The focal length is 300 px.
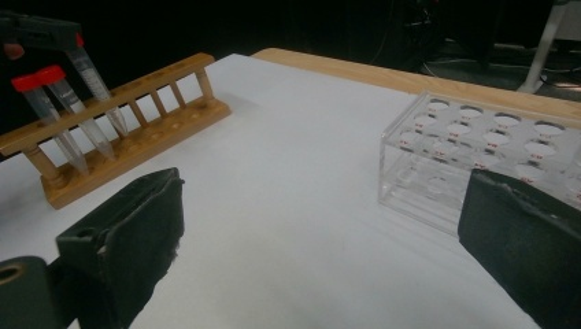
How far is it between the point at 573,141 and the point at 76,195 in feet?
1.479

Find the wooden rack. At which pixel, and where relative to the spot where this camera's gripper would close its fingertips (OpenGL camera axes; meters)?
[136, 129], offset (-0.223, 0.054, -0.301)

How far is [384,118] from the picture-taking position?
36.1 cm

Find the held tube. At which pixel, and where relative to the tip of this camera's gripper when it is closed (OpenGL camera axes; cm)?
[95,82], offset (-21.5, 9.2, -20.1)

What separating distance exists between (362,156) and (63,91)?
0.318 meters

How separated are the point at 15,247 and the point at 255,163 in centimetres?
25.4

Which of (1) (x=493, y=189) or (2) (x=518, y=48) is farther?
(2) (x=518, y=48)

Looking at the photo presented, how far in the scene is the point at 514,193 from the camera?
0.068m

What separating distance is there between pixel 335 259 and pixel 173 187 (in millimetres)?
177

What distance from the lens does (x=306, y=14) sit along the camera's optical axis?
4.942 ft

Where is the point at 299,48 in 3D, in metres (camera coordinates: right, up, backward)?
(0.051, 0.623, -1.612)

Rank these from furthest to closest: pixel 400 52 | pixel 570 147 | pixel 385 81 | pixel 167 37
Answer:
pixel 400 52 → pixel 167 37 → pixel 385 81 → pixel 570 147

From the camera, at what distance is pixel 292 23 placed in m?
1.537

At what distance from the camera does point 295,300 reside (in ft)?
0.683

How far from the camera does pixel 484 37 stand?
1419 millimetres

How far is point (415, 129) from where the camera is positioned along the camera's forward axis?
22.1 centimetres

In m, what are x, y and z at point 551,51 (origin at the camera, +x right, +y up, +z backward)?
(1.448, 0.621, -1.638)

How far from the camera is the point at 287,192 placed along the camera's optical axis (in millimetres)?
292

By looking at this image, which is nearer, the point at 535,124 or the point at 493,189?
the point at 493,189
